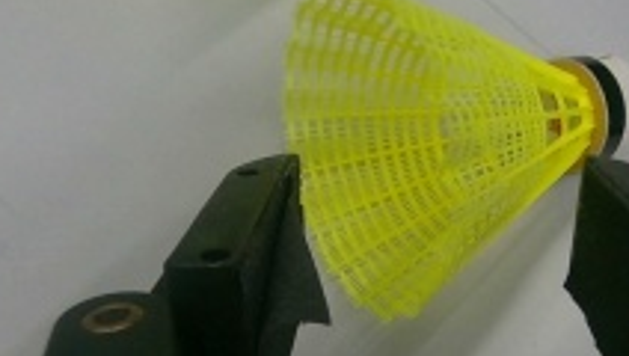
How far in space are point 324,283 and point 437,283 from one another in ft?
0.101

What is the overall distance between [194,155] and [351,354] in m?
0.059

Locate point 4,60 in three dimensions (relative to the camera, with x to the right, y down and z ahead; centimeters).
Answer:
(-7.0, -2.6, 16.3)

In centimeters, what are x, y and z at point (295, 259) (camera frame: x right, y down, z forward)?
(-0.3, 1.3, 10.6)

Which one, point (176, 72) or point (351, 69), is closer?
point (351, 69)

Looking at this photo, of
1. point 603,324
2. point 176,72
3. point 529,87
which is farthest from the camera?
point 176,72

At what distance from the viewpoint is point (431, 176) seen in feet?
0.485

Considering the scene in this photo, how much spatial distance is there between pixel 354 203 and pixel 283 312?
53mm

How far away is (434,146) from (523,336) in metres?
0.049

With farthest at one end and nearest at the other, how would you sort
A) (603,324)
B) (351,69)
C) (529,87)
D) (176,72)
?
1. (176,72)
2. (351,69)
3. (529,87)
4. (603,324)

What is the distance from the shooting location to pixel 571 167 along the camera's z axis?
0.138m

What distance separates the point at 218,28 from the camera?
0.168m

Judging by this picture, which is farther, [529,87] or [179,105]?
[179,105]

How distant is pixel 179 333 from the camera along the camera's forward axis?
80mm

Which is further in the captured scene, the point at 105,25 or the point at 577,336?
the point at 105,25

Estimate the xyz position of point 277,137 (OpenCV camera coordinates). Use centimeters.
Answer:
(-0.8, -0.9, 15.8)

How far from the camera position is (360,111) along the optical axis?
0.148 meters

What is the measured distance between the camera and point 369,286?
0.135 m

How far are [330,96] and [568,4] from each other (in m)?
0.078

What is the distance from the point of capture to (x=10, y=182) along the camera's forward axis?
0.153 meters

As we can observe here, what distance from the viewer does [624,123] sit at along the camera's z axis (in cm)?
13.5

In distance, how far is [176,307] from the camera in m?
0.080
